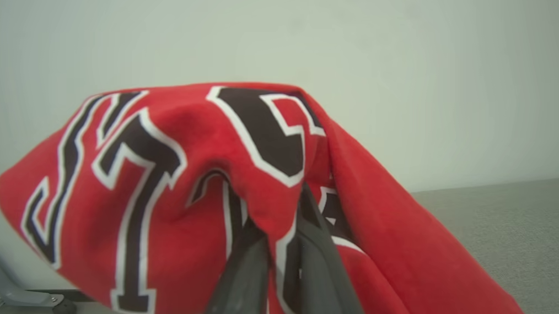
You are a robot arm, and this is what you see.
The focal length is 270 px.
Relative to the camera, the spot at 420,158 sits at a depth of 53.4 cm.
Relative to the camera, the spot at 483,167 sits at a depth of 52.0 cm.
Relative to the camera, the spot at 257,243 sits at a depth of 7.4 cm.
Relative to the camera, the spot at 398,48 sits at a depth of 46.6 cm.
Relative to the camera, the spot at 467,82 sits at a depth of 46.9 cm.
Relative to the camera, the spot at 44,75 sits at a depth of 57.6 cm.
